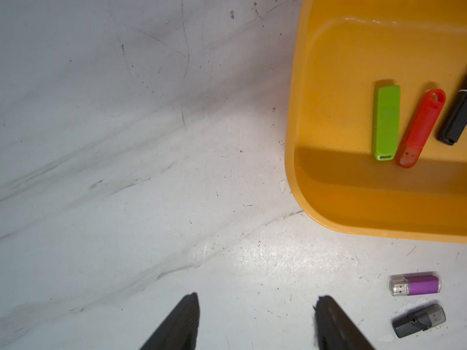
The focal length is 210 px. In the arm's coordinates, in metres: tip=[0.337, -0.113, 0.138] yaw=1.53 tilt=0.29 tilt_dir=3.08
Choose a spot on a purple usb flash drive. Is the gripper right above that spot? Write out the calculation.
Purple usb flash drive: pixel (418, 285)
Going straight down, the gripper lands at: (260, 218)
Error right in the image ≈ 0.163 m
Error up in the image ≈ -0.067 m
Image right, in the arm's axes = (cos(yaw), sin(yaw)) = (cos(1.53), sin(1.53)) = (0.041, 0.999)
Image up, in the arm's axes = (-sin(yaw), cos(yaw)) = (-0.999, 0.041)
Move = error right × image right + error up × image up = 0.163 × (0.041, 0.999) + (-0.067) × (-0.999, 0.041) = (0.074, 0.160) m
New position = tip + move = (0.337, -0.113) + (0.074, 0.160) = (0.411, 0.047) m
Distance to move = √(0.074² + 0.160²) = 0.176 m
Lined up (within 0.02 m)? 0.176 ≥ 0.02, so no
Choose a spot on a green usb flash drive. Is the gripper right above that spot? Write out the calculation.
Green usb flash drive: pixel (386, 109)
Going straight down, the gripper lands at: (260, 218)
Error right in the image ≈ 0.107 m
Error up in the image ≈ 0.094 m
Image right, in the arm's axes = (cos(yaw), sin(yaw)) = (cos(1.53), sin(1.53)) = (0.041, 0.999)
Image up, in the arm's axes = (-sin(yaw), cos(yaw)) = (-0.999, 0.041)
Move = error right × image right + error up × image up = 0.107 × (0.041, 0.999) + 0.094 × (-0.999, 0.041) = (-0.090, 0.111) m
New position = tip + move = (0.337, -0.113) + (-0.090, 0.111) = (0.247, -0.002) m
Distance to move = √((-0.090)² + 0.111²) = 0.143 m
Lined up (within 0.02 m)? 0.143 ≥ 0.02, so no
